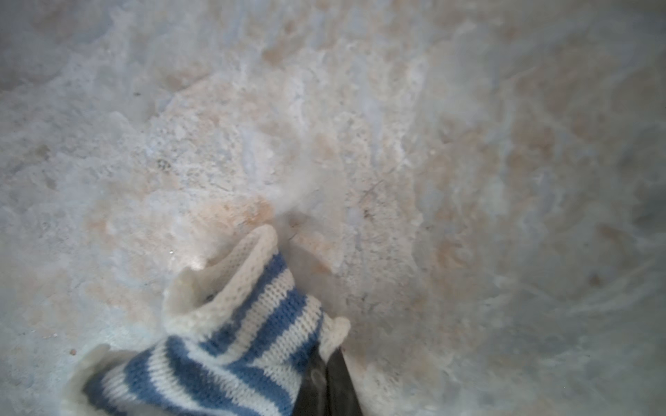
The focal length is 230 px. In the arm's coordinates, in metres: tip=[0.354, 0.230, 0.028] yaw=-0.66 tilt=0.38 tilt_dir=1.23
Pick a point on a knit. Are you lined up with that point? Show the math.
Knit: pixel (246, 330)
Spot straight below the gripper: (321, 341)
Gap right in the picture ≈ -0.024 m
Gap up in the picture ≈ 0.015 m
Picture right, in the arm's axes = (cos(yaw), sin(yaw)) = (cos(-0.66), sin(-0.66)) = (0.790, -0.613)
Picture up, in the arm's axes = (-sin(yaw), cos(yaw)) = (0.613, 0.790)
Move = gap right * picture right + gap up * picture up = -0.024 * (0.790, -0.613) + 0.015 * (0.613, 0.790) = (-0.010, 0.027) m
Target = tip + move = (0.354, 0.230) + (-0.010, 0.027) = (0.344, 0.257) m
Length of the move = sqrt((-0.010)^2 + 0.027^2) = 0.029 m
Lined up (within 0.02 m)? 0.029 >= 0.02, so no
